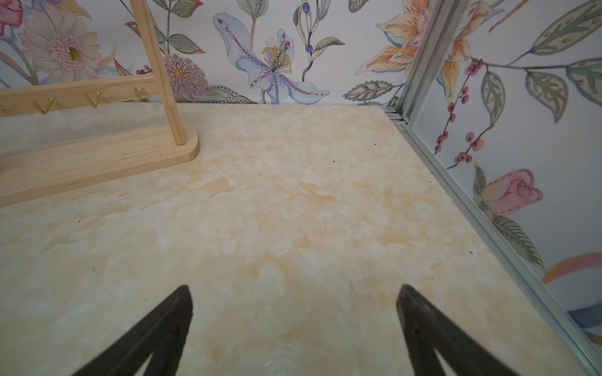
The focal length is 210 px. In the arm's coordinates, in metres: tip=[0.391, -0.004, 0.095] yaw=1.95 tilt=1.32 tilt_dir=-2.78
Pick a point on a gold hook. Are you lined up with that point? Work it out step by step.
Gold hook: at (51, 99)
Spot straight below the gripper: (289, 352)
Gap right in the picture ≈ -0.251 m
Gap up in the picture ≈ 0.171 m
Picture right, in the arm's axes = (cos(yaw), sin(yaw)) = (cos(1.95), sin(1.95)) = (-0.370, 0.929)
Picture up, in the arm's axes = (-sin(yaw), cos(yaw)) = (-0.929, -0.370)
Move = gap right · picture right + gap up · picture up = -0.251 · (-0.370, 0.929) + 0.171 · (-0.929, -0.370) = (-0.066, -0.296) m
New position = tip + move = (0.391, -0.004) + (-0.066, -0.296) = (0.325, -0.300) m
Length of the move = √((-0.066)² + (-0.296)²) = 0.303 m
Lined up (within 0.02 m)? 0.303 ≥ 0.02, so no
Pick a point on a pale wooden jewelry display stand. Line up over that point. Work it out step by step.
Pale wooden jewelry display stand: at (59, 167)
Spot straight below the gripper: (289, 352)
Gap right in the picture ≈ -0.274 m
Gap up in the picture ≈ 0.155 m
Picture right, in the arm's axes = (cos(yaw), sin(yaw)) = (cos(1.95), sin(1.95)) = (-0.370, 0.929)
Picture up, in the arm's axes = (-sin(yaw), cos(yaw)) = (-0.929, -0.370)
Move = gap right · picture right + gap up · picture up = -0.274 · (-0.370, 0.929) + 0.155 · (-0.929, -0.370) = (-0.043, -0.312) m
New position = tip + move = (0.391, -0.004) + (-0.043, -0.312) = (0.348, -0.316) m
Length of the move = √((-0.043)² + (-0.312)²) = 0.315 m
Lined up to begin with (within 0.02 m)? 0.315 ≥ 0.02, so no
